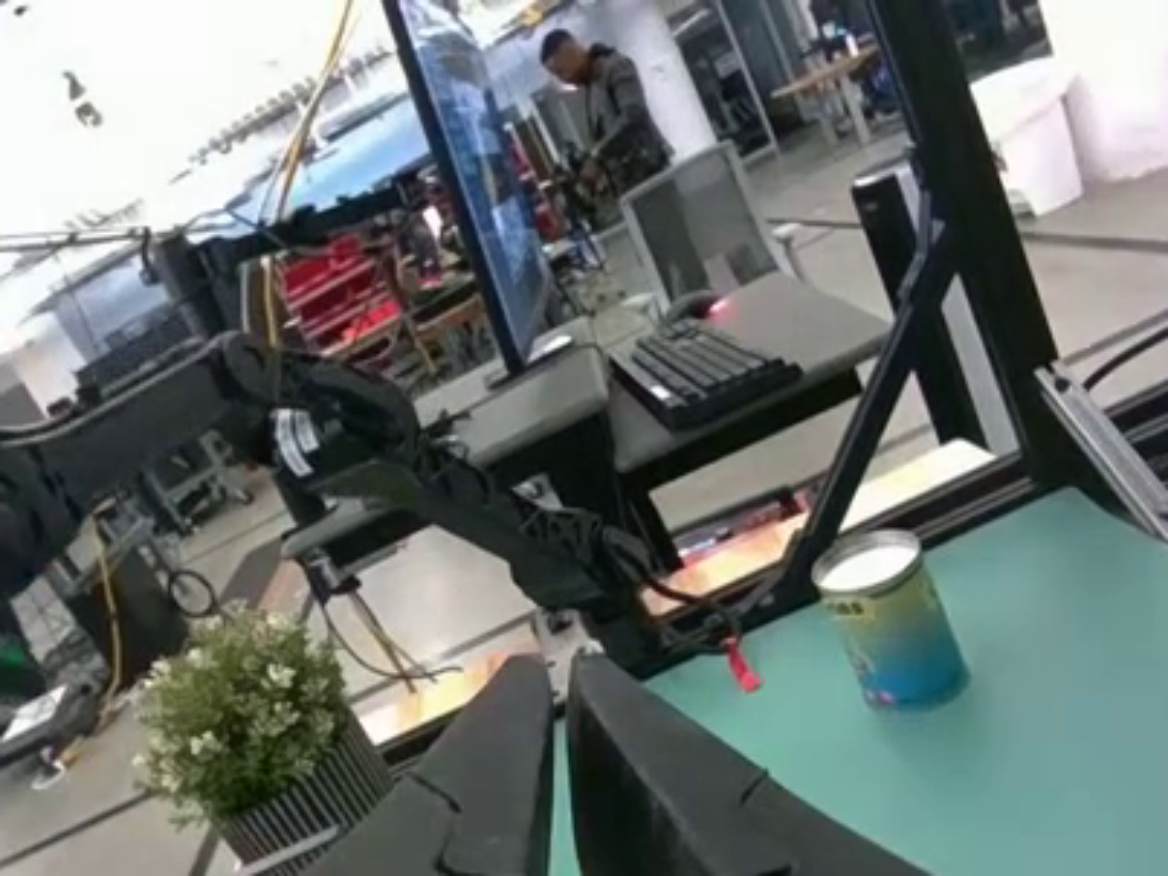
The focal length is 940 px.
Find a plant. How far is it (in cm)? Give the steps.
Pixel: (247, 697)
Endpoints: (157, 794), (312, 638)
Apparent size = √((312 − 157)² + (794 − 638)²) = 220 px
Actual size ≈ 15.2 cm
Distance from the camera = focal length × actual size ÷ apparent size = 940 × 15.2 ÷ 220 = 64.9 cm
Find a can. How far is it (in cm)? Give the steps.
Pixel: (873, 578)
Endpoints: (856, 534), (921, 705)
Apparent size = √((921 − 856)² + (705 − 534)²) = 183 px
Actual size ≈ 11.6 cm
Distance from the camera = focal length × actual size ÷ apparent size = 940 × 11.6 ÷ 183 = 59.6 cm
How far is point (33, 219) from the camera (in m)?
4.492
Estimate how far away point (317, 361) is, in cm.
52.9
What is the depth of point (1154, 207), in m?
3.723
